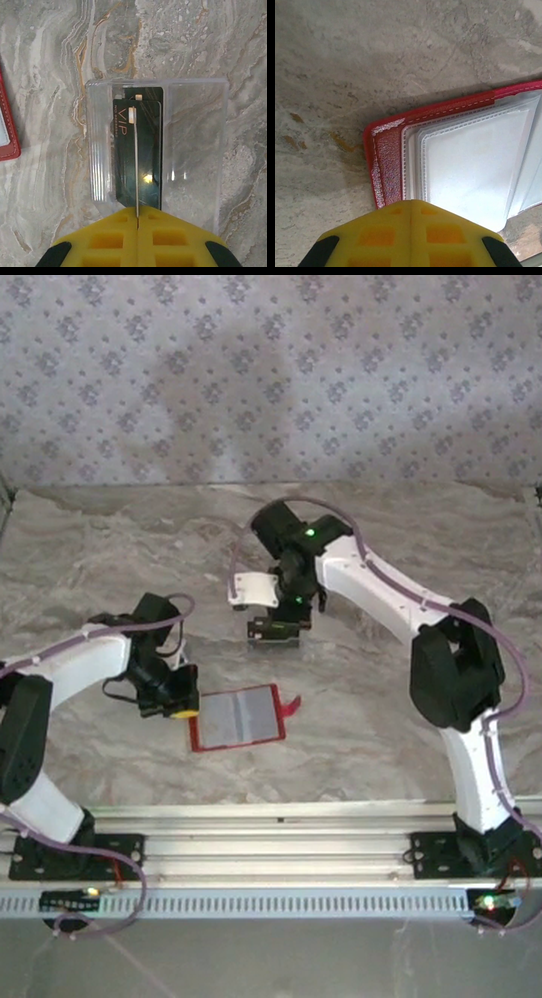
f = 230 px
What is the projected distance from the fingertips to the open card holder @ column 388, row 162 along the approach direction? Answer: 0.011 m.
How far across, left or right, is the open card holder @ column 388, row 162 from the jaws? Answer: Left: 0.009 m.
I'm the arm. In my wrist camera, how far is the open card holder @ column 388, row 162 above or below where I'm pointing? Answer: Up: 0.017 m.
